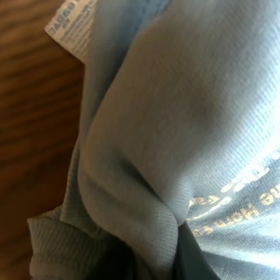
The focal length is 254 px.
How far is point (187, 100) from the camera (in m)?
0.08
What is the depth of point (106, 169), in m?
0.08
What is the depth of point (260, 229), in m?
0.11
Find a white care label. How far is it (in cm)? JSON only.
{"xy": [70, 19], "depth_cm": 8.1}
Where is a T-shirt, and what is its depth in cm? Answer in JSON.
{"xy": [216, 116], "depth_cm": 7.6}
